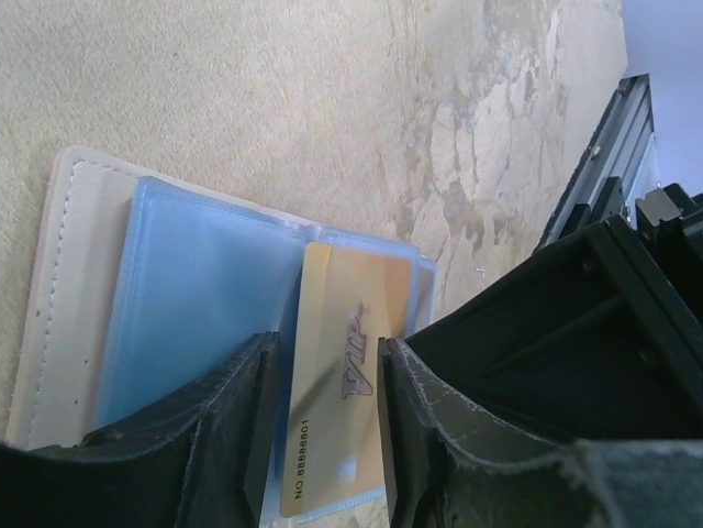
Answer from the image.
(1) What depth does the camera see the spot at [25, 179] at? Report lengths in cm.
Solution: 10.5 cm
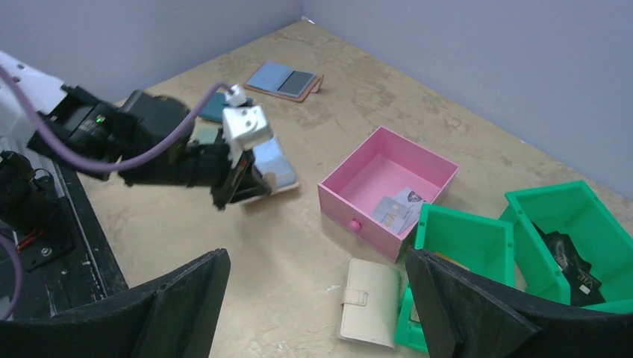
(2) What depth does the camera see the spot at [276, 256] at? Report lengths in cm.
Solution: 50.5 cm
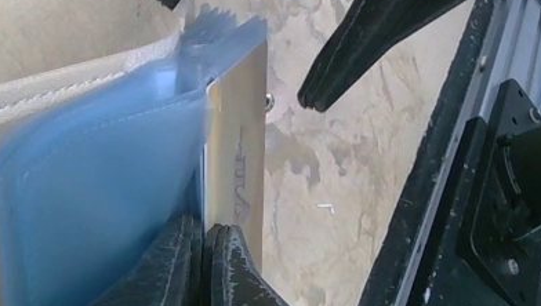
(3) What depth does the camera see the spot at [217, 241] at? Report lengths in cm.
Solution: 12.4 cm
